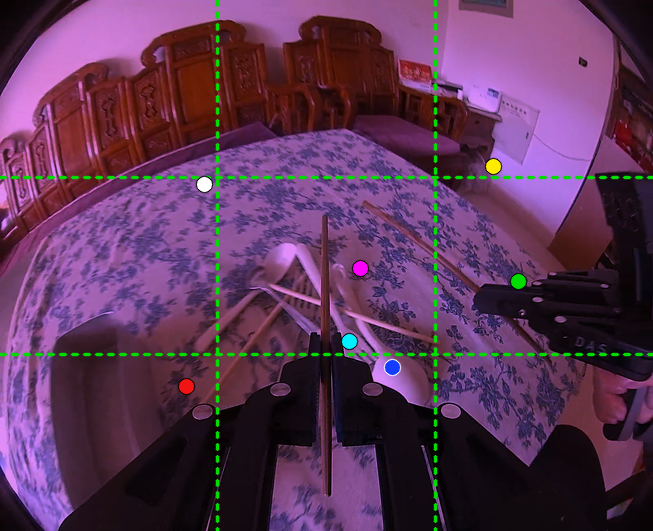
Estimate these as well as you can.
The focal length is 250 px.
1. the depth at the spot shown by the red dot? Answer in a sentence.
From the viewpoint of this photo, the spot shown by the red dot is 19.4 cm away.
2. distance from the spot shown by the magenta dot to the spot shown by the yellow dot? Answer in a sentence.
The vector from the spot shown by the magenta dot to the spot shown by the yellow dot has a length of 176.1 cm.
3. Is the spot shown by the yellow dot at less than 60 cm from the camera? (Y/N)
N
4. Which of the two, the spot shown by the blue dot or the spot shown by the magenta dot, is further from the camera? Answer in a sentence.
Comparing the spot shown by the blue dot with the spot shown by the magenta dot, the object at greater depth is the spot shown by the magenta dot.
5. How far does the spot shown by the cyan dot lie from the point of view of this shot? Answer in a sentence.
The spot shown by the cyan dot appears at a camera distance of 23.2 cm.
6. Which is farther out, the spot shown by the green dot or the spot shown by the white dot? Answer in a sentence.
Seen from the camera, of the spot shown by the green dot and the spot shown by the white dot the further one is the spot shown by the white dot.
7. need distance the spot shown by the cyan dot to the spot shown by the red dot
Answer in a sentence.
The actual distance between the spot shown by the cyan dot and the spot shown by the red dot is close to 16.4 cm.
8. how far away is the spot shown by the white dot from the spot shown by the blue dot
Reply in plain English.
Straight-line distance, the spot shown by the blue dot to the spot shown by the white dot: 46.4 cm.
